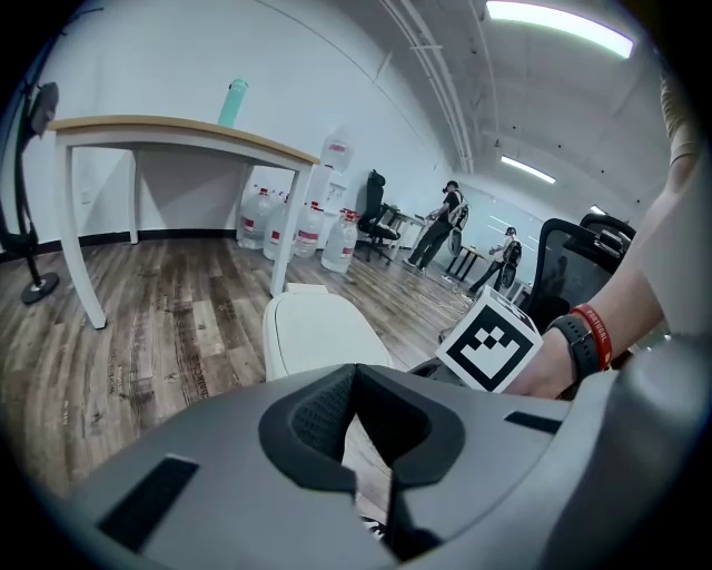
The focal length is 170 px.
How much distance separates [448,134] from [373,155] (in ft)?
10.125

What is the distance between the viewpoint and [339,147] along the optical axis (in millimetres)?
1553

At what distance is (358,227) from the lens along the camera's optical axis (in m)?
2.658

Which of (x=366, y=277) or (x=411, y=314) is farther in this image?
(x=366, y=277)

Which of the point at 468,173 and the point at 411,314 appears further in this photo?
the point at 468,173

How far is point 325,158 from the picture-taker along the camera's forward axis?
5.429ft

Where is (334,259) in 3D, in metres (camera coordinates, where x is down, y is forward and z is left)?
(-0.221, 1.651, 0.211)

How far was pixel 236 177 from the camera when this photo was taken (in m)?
1.259

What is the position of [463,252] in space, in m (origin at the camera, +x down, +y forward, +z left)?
(-0.863, 4.341, -3.062)

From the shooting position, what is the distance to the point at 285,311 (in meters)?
0.341

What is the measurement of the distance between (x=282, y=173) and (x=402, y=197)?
253.9 centimetres

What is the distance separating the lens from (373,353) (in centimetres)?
33.9

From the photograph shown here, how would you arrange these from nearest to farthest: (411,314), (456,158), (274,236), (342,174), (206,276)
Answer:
(206,276), (274,236), (411,314), (342,174), (456,158)

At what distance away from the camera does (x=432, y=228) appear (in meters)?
2.897

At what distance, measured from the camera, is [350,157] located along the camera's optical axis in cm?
168.4

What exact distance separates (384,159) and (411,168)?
92.5 cm

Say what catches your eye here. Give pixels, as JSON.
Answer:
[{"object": "lid", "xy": [317, 335]}]

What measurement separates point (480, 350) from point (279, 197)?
1.675 m
